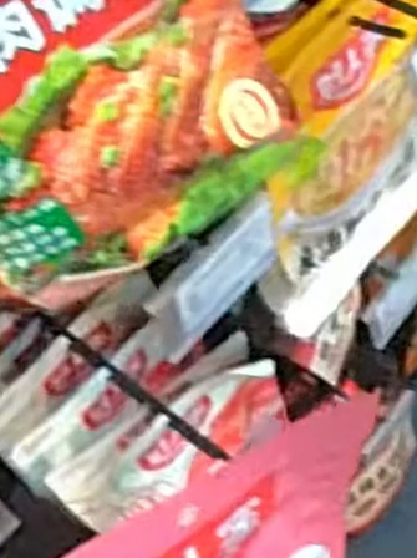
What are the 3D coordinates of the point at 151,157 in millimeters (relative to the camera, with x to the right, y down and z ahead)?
(-23, -49, 396)

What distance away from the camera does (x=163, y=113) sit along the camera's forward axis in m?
0.390

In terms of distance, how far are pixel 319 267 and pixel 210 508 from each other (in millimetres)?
353

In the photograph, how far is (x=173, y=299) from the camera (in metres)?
0.429

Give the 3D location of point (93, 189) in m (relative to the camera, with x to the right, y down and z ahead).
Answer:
(-0.046, -0.036, 0.396)

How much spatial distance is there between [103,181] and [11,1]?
0.087 m

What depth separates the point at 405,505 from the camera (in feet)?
3.937

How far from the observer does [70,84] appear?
36.0 centimetres

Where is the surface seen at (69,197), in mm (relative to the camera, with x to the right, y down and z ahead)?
(-55, -33, 392)

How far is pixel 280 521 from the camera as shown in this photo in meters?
0.391

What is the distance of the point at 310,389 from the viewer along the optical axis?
101.8 centimetres

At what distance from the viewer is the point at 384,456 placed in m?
1.122

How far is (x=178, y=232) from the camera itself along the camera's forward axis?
0.444 metres

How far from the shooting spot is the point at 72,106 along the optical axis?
368 mm
